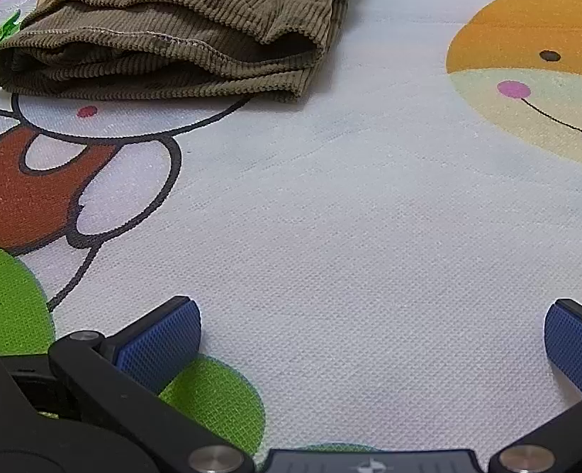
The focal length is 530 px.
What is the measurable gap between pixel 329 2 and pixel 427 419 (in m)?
0.242

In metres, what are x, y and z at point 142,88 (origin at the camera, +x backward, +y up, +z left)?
(-0.288, 0.082, 0.087)

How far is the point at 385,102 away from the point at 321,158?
0.057 meters

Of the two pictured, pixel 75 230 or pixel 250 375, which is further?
pixel 75 230

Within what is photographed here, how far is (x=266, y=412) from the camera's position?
5.96 inches

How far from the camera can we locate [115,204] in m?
0.226

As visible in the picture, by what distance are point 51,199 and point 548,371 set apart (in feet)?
0.711

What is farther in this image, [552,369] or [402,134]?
[402,134]

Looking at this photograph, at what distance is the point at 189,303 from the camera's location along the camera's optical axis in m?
0.139

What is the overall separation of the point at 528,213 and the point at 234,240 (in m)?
0.117

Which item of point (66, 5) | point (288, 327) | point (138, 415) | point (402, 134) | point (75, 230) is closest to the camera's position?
point (138, 415)

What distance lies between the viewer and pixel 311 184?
22.4cm

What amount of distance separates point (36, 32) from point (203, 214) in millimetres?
182

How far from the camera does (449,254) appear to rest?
18.8cm

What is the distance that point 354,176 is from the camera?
0.225 metres

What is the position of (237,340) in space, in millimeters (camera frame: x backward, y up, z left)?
(-171, -34, 18)

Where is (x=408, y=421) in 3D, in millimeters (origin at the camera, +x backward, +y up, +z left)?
(-144, -54, -32)

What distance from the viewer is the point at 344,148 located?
24.0cm

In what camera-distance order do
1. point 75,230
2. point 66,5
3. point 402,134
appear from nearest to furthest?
point 75,230 < point 402,134 < point 66,5

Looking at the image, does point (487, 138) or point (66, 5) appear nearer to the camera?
point (487, 138)

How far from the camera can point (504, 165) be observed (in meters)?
0.221

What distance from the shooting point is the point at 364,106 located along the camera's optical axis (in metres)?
0.264

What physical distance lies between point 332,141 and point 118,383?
185 millimetres
